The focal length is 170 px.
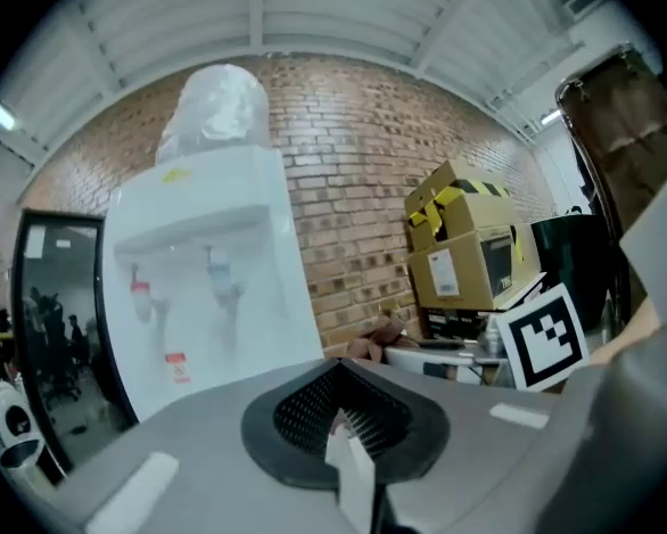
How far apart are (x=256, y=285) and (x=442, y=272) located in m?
0.563

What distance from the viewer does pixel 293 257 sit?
20.4 cm

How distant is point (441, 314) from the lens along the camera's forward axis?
586 mm

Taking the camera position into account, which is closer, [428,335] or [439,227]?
[439,227]

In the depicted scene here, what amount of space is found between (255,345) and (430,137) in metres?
1.432

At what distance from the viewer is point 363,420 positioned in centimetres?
7.5

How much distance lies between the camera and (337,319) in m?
0.614

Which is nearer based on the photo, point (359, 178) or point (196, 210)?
point (196, 210)

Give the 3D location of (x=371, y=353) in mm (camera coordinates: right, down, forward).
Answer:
(42, 95, 173)

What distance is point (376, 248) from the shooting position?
0.689m

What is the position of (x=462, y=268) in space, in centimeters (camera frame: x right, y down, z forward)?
(38.8, 0.1, 44.4)

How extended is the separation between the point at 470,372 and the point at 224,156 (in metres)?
0.376

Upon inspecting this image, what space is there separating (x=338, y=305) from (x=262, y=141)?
0.553m

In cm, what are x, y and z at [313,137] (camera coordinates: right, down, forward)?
(-9.6, -62.0, 71.0)

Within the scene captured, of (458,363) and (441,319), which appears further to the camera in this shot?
(441,319)

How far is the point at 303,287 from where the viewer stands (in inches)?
7.94

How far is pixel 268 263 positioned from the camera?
22.3cm

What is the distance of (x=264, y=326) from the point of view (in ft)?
0.682

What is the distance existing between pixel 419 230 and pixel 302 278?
1.907ft

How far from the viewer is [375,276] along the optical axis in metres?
0.670

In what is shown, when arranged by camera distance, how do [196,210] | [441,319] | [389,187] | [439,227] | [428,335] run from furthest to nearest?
[389,187]
[428,335]
[441,319]
[439,227]
[196,210]

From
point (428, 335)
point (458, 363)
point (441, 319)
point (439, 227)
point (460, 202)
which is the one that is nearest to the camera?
point (458, 363)

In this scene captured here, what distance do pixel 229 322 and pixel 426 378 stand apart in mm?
224
